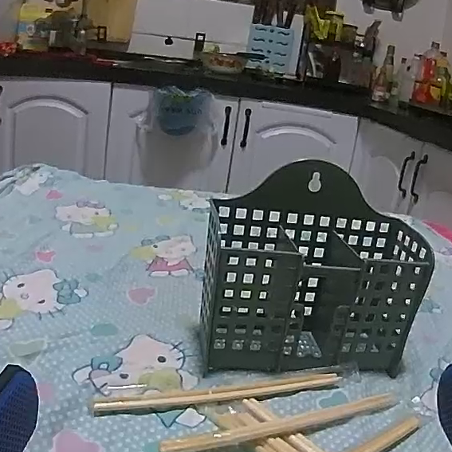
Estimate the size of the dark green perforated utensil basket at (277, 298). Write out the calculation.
Physical size: about 17.2 cm
Edges: (316, 366), (320, 161)
Size in pixels = sqrt((320 - 316)^2 + (366 - 161)^2) = 205 px
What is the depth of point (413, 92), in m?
1.745
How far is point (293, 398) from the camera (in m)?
0.360
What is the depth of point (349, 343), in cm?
39.2
